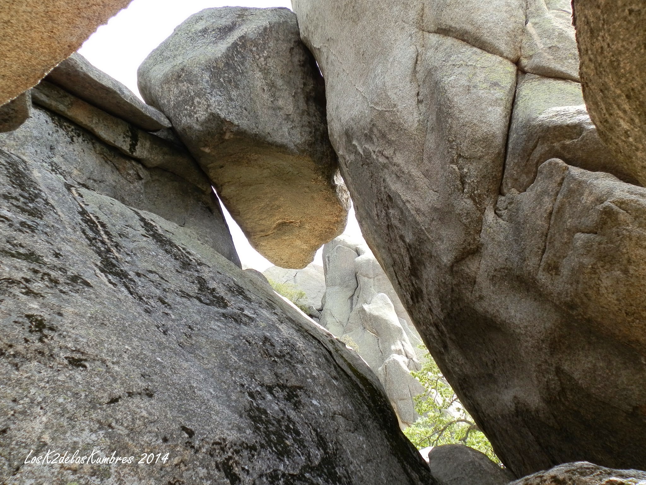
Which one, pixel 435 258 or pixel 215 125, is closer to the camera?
pixel 435 258

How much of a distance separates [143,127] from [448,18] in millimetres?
5328

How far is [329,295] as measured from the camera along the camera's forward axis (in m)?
29.2

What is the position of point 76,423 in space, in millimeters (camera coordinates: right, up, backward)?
(-1463, -1072, -3096)

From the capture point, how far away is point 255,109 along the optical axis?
28.0ft

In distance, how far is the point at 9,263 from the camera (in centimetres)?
389

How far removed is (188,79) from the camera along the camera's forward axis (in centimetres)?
835

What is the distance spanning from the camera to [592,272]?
407 centimetres

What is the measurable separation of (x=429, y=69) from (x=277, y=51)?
3908 millimetres

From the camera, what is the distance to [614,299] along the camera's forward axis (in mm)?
4000

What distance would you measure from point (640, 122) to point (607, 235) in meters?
2.29

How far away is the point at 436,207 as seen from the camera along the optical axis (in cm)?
568

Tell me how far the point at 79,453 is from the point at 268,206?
751 cm

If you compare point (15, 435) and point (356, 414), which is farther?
point (356, 414)

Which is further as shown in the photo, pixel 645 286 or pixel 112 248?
pixel 112 248

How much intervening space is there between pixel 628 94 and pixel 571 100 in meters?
3.37

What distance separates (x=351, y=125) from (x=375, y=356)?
19734 mm

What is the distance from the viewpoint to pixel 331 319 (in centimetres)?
2795

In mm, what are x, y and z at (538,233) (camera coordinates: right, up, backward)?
(1909, 80, -4625)

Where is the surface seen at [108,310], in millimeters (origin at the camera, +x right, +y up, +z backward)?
(-1703, -539, -4145)

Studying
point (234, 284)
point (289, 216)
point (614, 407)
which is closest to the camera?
point (614, 407)

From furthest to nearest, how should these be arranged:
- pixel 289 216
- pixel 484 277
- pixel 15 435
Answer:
pixel 289 216 → pixel 484 277 → pixel 15 435

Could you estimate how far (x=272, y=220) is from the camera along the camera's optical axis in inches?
415
